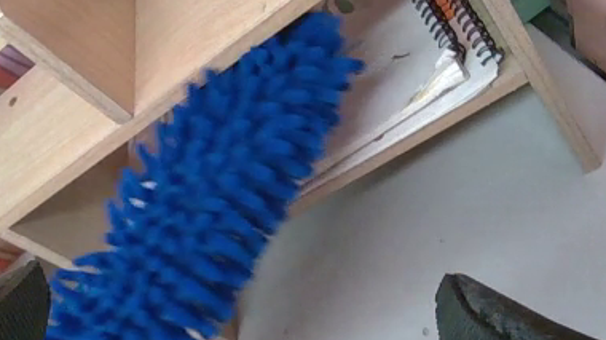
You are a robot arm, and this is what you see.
(1) Fingertips: closer than 0.18 m to the spiral notebook?
Solution: no
